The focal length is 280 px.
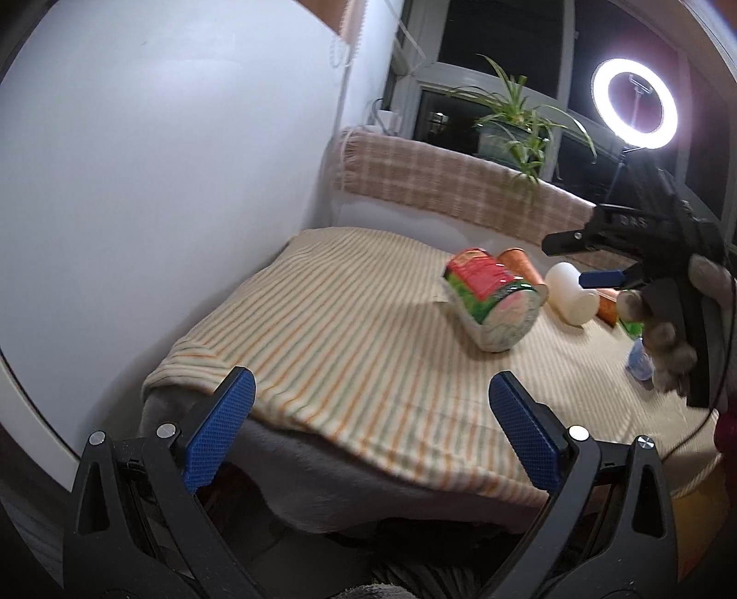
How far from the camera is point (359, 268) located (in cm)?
37.5

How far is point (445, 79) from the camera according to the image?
0.959 m

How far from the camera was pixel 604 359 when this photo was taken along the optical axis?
0.287 m

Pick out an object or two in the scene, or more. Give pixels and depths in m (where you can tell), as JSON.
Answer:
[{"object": "noodle cup", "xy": [488, 300], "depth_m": 0.243}, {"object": "white wall", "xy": [161, 184], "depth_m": 0.200}, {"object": "ring light", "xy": [634, 111]}, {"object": "white cup", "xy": [571, 295], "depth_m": 0.344}, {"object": "plant", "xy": [511, 120], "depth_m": 0.505}, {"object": "plaid-covered sill", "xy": [461, 184], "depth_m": 0.501}]

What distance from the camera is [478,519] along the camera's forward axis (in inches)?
6.01

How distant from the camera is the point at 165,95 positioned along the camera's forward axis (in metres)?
0.153

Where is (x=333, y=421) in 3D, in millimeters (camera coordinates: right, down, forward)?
(-23, 84, 169)

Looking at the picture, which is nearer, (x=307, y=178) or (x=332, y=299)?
(x=332, y=299)

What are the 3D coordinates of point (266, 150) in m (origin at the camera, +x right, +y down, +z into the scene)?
(-0.143, -0.196, 0.342)

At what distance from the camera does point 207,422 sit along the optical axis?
6.9cm

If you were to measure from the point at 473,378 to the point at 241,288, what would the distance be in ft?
0.843

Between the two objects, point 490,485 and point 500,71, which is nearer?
point 490,485

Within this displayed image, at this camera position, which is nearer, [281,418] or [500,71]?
[281,418]

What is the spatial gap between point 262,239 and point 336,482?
0.361 m

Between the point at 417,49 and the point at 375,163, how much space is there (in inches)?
35.98

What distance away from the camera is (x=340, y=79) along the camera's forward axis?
17.52 inches

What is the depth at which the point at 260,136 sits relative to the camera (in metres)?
0.314

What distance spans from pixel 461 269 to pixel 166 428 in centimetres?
28.8
